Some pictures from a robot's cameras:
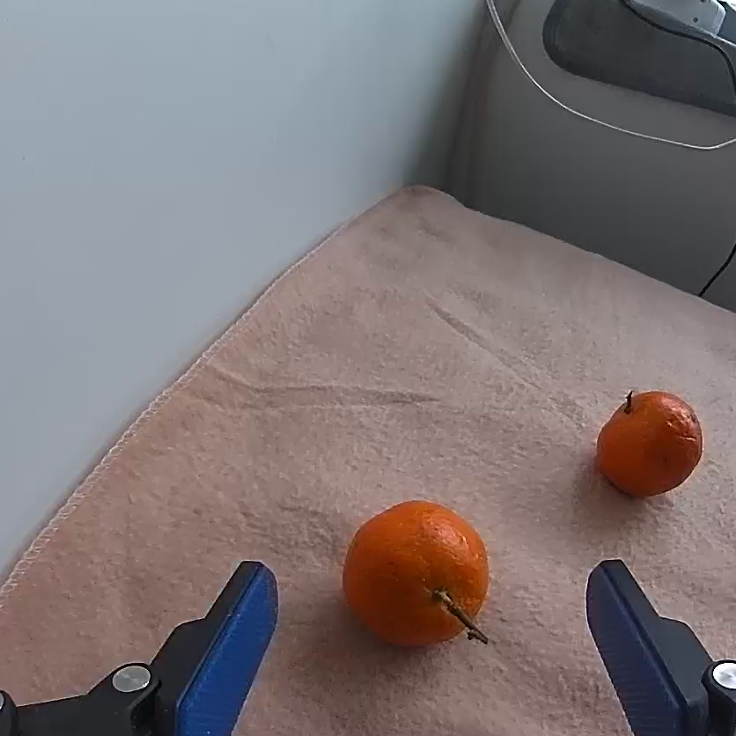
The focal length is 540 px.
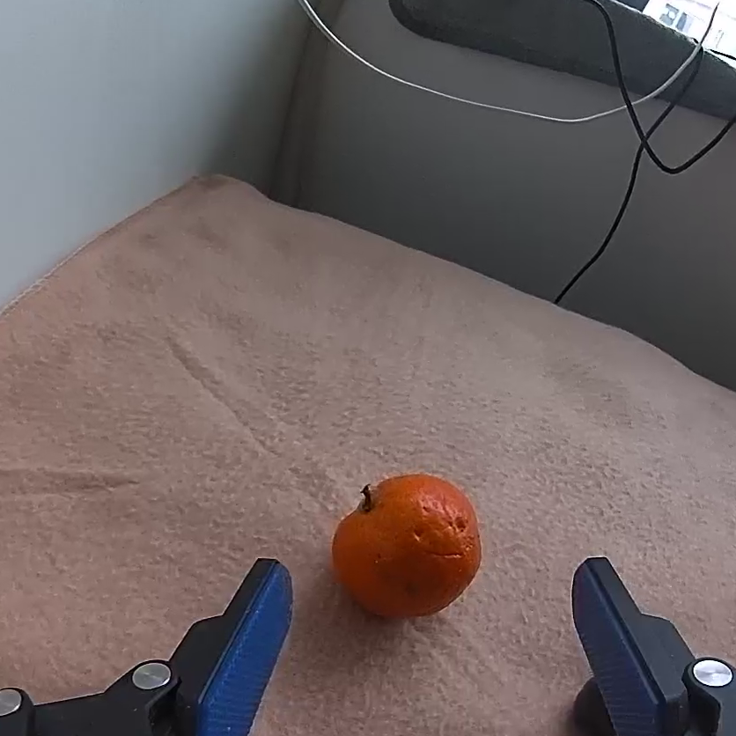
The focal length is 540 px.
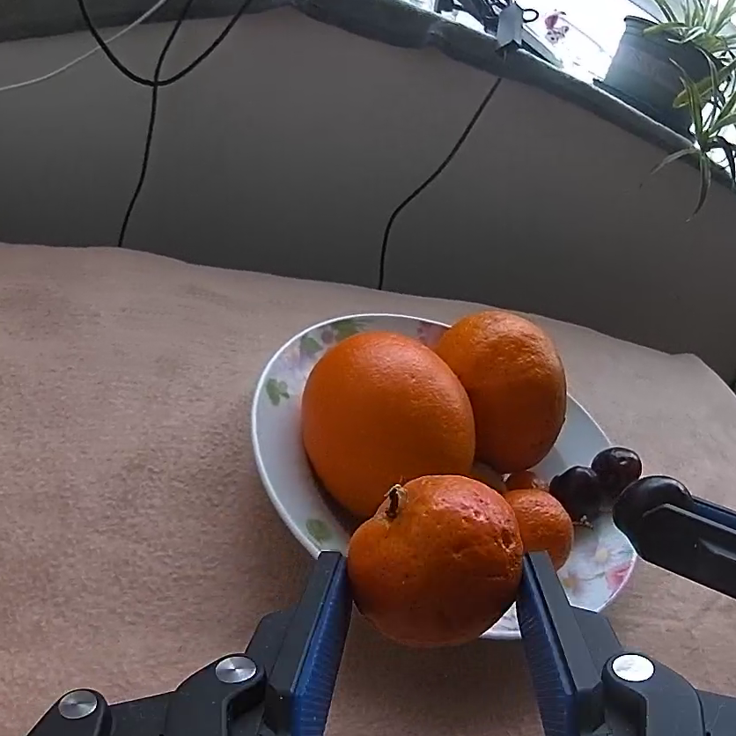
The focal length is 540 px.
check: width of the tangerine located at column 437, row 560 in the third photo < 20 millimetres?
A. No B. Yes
A. No
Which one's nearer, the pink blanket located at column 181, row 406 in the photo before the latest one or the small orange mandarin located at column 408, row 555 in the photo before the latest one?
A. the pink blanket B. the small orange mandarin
B. the small orange mandarin
